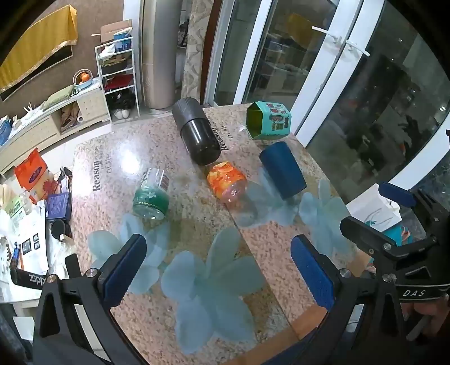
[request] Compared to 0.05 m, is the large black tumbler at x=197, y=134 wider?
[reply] yes
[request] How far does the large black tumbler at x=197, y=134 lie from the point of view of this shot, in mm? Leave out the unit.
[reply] 343
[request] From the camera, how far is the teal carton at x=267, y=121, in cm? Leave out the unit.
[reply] 39.1
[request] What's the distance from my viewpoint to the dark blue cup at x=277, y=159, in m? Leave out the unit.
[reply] 0.359
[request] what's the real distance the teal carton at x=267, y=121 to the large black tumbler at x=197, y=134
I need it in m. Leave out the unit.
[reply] 0.178
